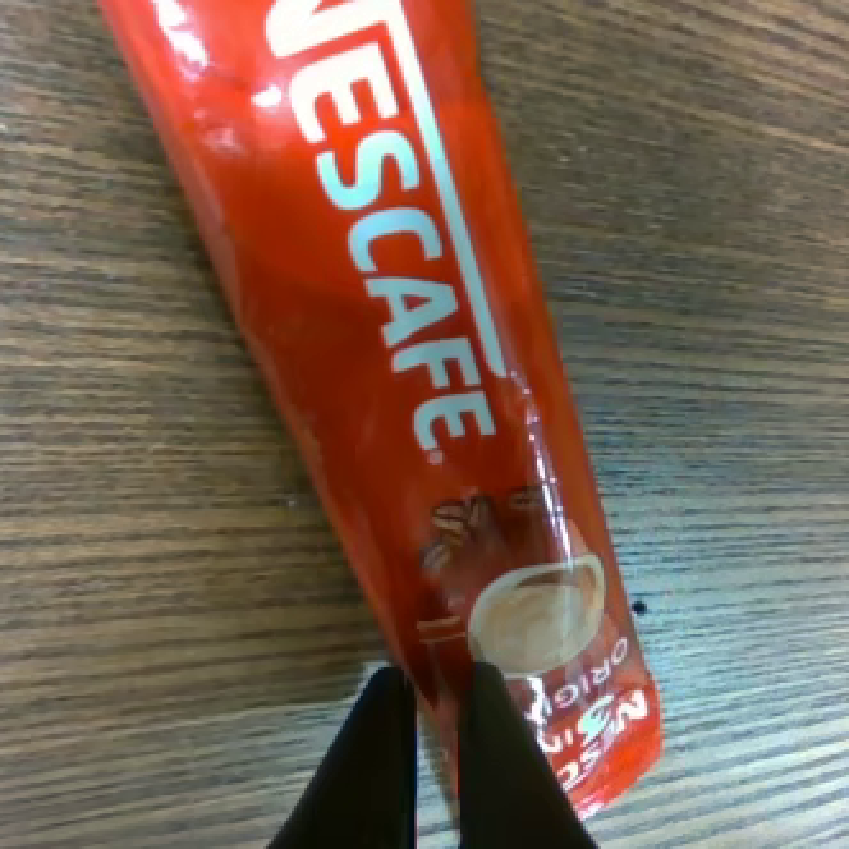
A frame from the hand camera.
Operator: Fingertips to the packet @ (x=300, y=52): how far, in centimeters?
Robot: 7.0 cm
